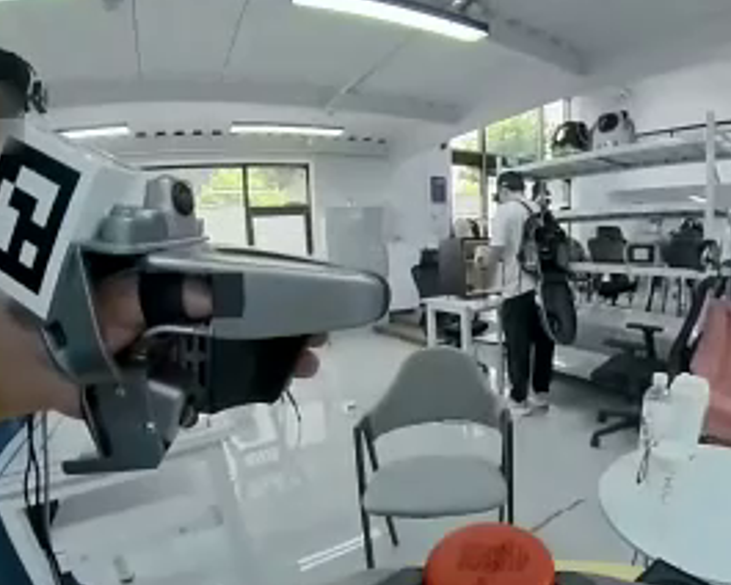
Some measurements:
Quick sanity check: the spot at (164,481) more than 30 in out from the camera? yes
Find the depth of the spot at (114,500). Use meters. 1.032 m
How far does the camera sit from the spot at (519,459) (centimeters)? 202.4 cm
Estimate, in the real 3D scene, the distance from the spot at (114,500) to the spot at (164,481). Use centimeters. 14.5 cm
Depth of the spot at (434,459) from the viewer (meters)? 1.359 m
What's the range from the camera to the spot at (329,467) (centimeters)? 242.9 cm
